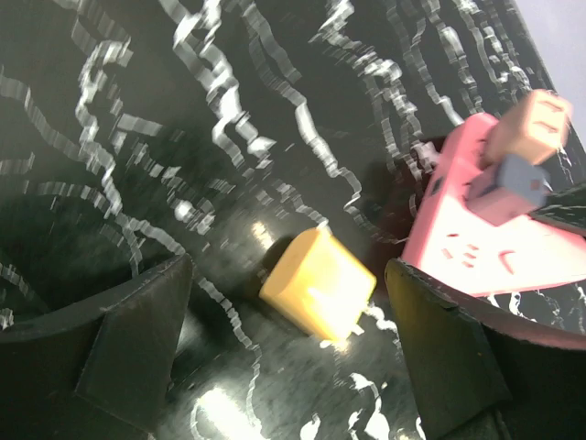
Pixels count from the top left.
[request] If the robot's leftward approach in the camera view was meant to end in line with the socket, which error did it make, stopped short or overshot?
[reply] Overshot.
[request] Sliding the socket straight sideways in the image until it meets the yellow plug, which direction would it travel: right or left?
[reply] Left.
